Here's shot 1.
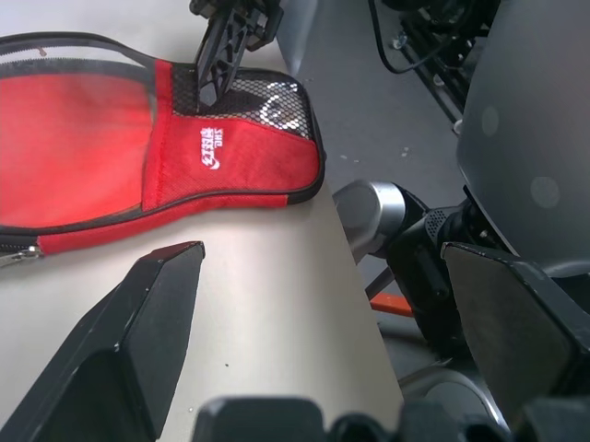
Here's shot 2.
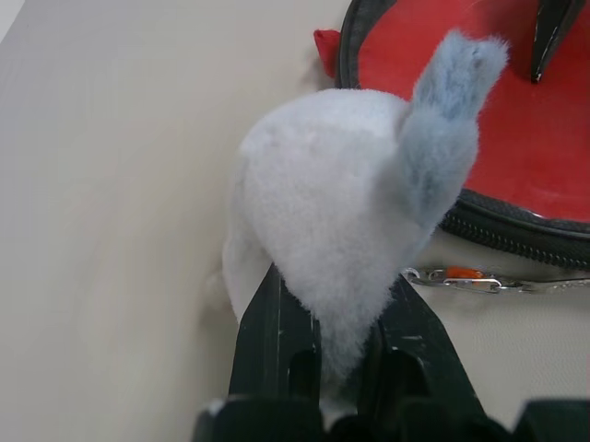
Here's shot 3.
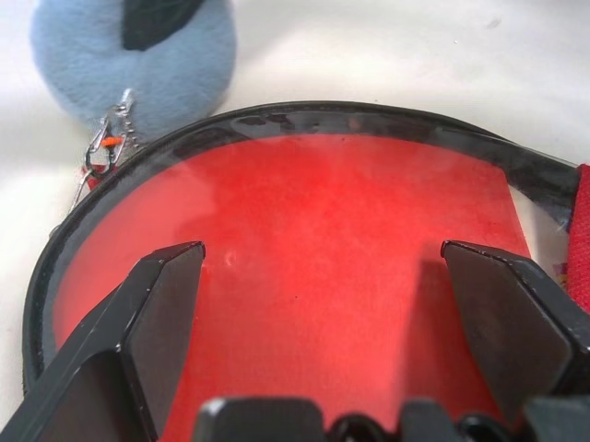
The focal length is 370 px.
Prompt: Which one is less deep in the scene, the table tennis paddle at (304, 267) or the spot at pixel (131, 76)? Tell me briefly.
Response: Should be the table tennis paddle at (304, 267).

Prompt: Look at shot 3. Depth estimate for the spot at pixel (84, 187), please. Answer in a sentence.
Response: It's 13.4 cm away.

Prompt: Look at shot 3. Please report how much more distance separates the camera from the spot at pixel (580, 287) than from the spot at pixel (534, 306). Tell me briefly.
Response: Around 3.2 cm, I think.

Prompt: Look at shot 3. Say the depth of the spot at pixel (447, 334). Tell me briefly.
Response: Maybe 9.5 cm.

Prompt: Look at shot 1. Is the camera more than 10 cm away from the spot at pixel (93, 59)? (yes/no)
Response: Yes

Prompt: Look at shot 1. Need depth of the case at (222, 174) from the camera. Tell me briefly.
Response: Approximately 24.6 cm.

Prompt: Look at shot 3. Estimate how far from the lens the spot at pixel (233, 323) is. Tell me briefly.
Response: Estimated at 10.0 cm.

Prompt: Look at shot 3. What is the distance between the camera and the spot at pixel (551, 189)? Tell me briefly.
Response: Looks like 12.2 cm.

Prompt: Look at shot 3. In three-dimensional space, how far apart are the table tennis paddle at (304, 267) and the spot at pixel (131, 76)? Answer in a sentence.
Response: I'd say 9.6 cm.

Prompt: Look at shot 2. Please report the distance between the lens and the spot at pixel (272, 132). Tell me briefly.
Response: Around 8.7 cm.

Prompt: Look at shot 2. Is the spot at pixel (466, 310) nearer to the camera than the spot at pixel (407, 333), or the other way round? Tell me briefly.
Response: the spot at pixel (407, 333)

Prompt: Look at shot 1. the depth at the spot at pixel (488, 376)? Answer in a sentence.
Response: Its depth is about 8.1 cm.

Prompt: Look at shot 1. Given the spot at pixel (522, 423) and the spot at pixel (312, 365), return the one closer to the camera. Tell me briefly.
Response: Going with the spot at pixel (522, 423).

